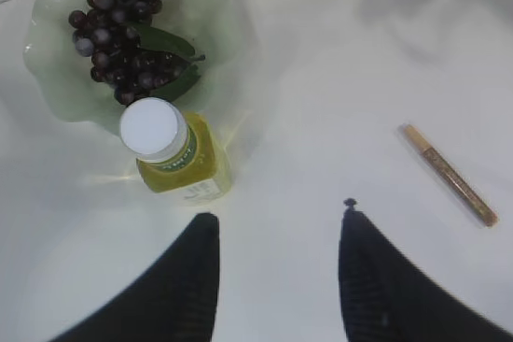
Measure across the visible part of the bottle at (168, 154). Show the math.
Real size ≈ 6.1 cm
Edges: (139, 170), (210, 132)
Apparent size = √((210 − 139)² + (170 − 132)²) = 81 px
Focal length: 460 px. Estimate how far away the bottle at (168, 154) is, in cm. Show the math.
Distance from the camera = focal length × real size ÷ apparent size = 460 × 6.1 ÷ 81 = 34.6 cm
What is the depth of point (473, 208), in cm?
47.1
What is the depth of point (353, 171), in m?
0.488
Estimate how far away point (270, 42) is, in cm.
53.1
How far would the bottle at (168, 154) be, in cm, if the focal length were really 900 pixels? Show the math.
Distance from the camera = focal length × real size ÷ apparent size = 900 × 6.1 ÷ 81 = 67.8 cm
